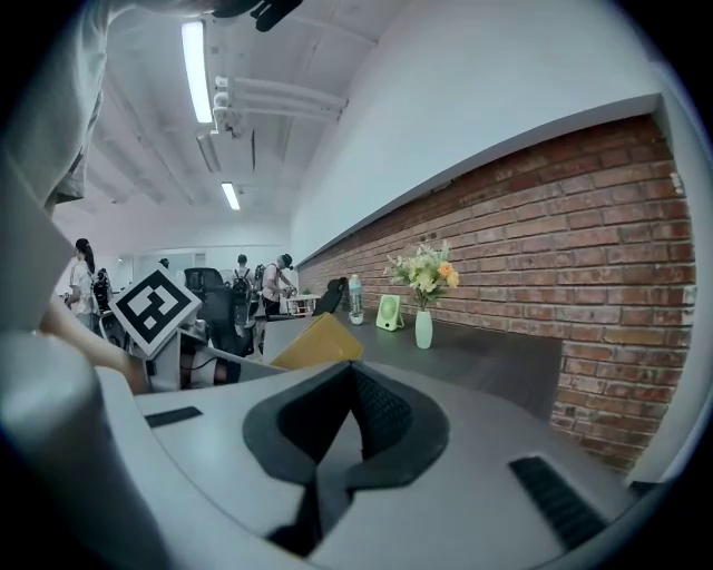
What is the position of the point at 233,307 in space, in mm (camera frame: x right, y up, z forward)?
(-960, -218, 1152)

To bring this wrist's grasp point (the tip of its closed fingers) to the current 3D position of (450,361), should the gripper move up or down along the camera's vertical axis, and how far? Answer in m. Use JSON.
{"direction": "down", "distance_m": 0.177}

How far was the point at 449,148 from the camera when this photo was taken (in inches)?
21.04

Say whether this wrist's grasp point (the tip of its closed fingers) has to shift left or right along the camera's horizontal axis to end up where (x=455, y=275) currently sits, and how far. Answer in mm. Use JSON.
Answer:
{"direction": "right", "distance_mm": 267}

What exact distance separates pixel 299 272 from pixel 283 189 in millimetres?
2210

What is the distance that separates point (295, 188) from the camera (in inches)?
138.28

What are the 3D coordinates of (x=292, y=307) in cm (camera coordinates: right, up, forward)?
(-119.4, -52.6, 307.7)

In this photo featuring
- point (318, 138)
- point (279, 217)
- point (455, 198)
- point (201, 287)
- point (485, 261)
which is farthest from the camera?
point (279, 217)

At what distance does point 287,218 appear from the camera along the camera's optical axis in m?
4.759

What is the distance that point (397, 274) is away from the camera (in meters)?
0.519

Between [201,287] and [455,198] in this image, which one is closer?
[455,198]

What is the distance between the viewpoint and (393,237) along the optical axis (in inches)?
43.54

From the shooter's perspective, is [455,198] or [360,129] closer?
[455,198]

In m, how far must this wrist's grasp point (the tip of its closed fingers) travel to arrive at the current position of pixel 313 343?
0.109

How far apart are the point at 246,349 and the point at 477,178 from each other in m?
1.976

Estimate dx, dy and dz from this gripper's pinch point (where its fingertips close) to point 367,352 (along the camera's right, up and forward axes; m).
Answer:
(0.048, -0.193, 0.438)

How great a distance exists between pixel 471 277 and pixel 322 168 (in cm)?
220.2

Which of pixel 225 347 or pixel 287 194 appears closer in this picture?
pixel 225 347

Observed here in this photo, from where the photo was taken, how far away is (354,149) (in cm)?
121.3

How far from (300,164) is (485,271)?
3337 millimetres

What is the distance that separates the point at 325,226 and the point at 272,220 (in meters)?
3.581

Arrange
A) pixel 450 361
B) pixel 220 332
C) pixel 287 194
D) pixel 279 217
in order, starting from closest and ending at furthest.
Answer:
pixel 450 361 → pixel 220 332 → pixel 287 194 → pixel 279 217

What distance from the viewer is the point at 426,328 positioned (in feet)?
1.684

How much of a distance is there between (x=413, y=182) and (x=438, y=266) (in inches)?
21.70

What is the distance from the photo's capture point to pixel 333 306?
1.542 m

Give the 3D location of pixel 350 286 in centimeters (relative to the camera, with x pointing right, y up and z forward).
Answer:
(-2.9, -4.0, 104.6)

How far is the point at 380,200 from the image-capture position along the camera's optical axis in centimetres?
98.8
